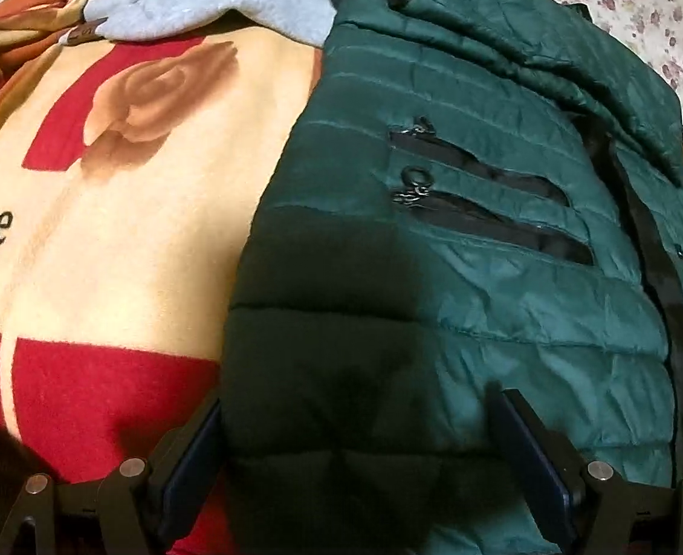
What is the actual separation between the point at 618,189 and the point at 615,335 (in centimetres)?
13.1

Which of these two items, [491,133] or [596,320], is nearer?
[596,320]

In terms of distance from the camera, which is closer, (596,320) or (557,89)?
(596,320)

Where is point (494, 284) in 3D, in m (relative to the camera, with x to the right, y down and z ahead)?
(0.059, 0.002, 0.135)

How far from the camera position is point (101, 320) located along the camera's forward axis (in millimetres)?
121

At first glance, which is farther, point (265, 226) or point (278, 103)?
point (278, 103)

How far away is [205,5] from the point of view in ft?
0.709

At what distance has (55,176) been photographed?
5.79 inches

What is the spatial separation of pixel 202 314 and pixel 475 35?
0.279 metres

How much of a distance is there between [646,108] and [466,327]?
0.382 metres

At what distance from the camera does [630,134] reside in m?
0.277

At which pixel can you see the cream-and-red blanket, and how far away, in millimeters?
[87,195], 144 millimeters

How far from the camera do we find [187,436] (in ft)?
0.272

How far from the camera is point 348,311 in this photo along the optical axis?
118mm

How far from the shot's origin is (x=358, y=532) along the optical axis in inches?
3.41

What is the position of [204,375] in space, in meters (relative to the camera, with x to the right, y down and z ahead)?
(-0.048, 0.033, 0.121)

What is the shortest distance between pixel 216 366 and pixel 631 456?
0.174m

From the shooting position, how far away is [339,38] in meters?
0.223
